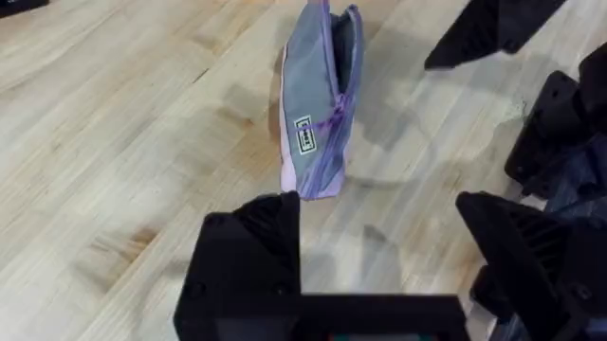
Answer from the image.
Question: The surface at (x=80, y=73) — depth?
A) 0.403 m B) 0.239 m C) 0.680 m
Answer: A) 0.403 m

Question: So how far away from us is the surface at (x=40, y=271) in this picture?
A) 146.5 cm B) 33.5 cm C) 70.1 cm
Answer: B) 33.5 cm

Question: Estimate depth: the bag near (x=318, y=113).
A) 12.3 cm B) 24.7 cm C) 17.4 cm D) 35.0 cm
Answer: D) 35.0 cm

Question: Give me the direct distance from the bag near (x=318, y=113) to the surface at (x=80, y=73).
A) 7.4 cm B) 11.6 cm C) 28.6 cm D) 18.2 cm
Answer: C) 28.6 cm

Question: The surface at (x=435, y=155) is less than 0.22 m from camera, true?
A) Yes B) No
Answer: B) No

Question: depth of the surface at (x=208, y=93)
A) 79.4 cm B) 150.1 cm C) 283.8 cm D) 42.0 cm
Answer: D) 42.0 cm

